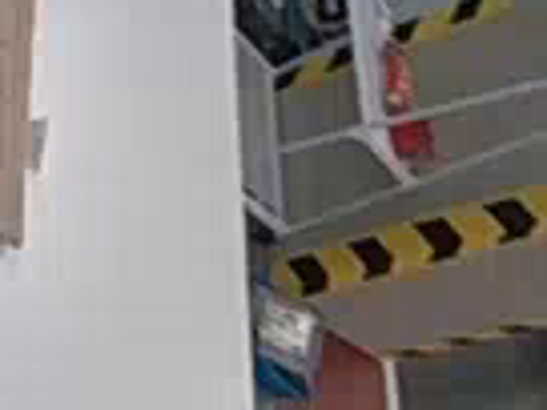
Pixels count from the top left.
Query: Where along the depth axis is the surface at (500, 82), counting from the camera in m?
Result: It's roughly 2.33 m from the lens.
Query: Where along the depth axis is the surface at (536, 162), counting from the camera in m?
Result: It's roughly 2.18 m from the lens.
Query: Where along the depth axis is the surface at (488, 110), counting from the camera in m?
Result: It's roughly 2.32 m from the lens.
